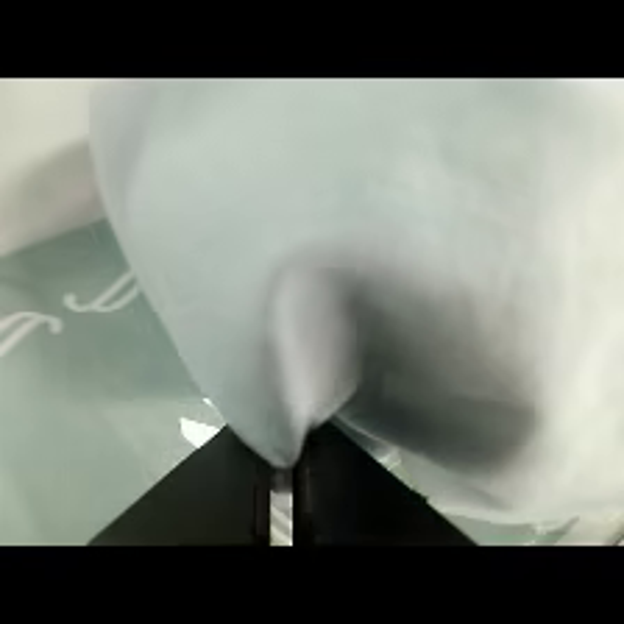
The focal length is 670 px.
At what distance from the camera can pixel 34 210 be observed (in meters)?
0.161

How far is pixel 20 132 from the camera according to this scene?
0.153m

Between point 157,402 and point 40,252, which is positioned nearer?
point 40,252

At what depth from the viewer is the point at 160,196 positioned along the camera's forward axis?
17.8 centimetres

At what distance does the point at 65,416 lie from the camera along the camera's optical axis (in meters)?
0.184

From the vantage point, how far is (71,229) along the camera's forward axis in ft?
0.552

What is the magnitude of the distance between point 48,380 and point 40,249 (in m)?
0.036

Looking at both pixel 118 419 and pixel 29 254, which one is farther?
pixel 118 419

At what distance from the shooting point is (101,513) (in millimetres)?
200

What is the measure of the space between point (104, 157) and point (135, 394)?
6.8 cm

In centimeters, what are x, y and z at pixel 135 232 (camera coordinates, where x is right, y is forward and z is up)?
(-4.2, 18.0, 2.4)

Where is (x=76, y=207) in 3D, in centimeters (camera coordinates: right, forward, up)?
(-5.3, 16.7, 2.9)

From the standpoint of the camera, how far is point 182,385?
8.00 inches

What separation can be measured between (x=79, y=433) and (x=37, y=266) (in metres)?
0.050

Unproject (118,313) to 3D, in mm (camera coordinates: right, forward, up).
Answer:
(-47, 184, 3)

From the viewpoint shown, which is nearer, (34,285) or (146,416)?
(34,285)

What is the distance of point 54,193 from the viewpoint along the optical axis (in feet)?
0.533

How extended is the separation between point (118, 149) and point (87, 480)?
0.094 m

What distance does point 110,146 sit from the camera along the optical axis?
0.169 metres
